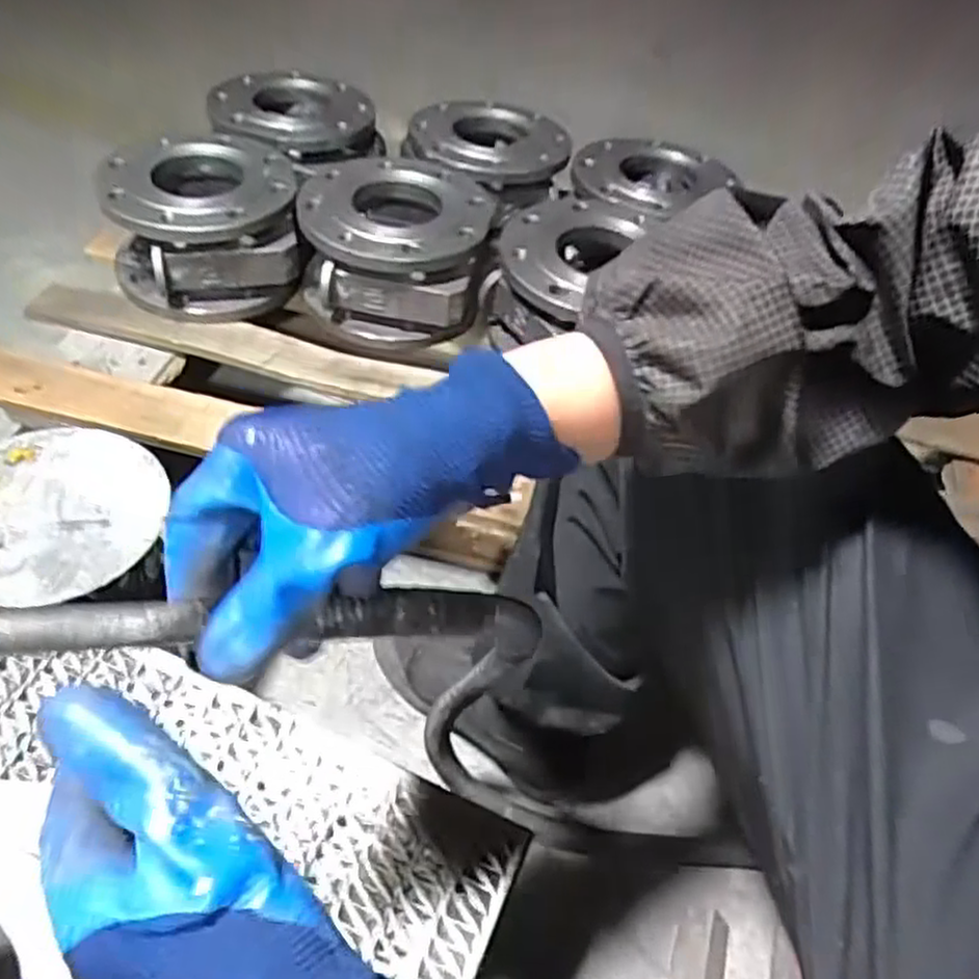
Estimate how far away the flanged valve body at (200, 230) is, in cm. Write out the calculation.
Edges: (99, 198), (295, 198)
Real size: about 22.7 cm
Size in pixels = 295 - 99 = 196 px
Focal length: about 760 px
Distance = focal length * real size / size in pixels = 760 * 22.7 / 196 = 88.0 cm
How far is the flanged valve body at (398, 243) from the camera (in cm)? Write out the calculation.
Edges: (296, 216), (499, 216)
Real size: about 23.8 cm
Size in pixels = 499 - 296 = 203 px
Distance = focal length * real size / size in pixels = 760 * 23.8 / 203 = 89.1 cm
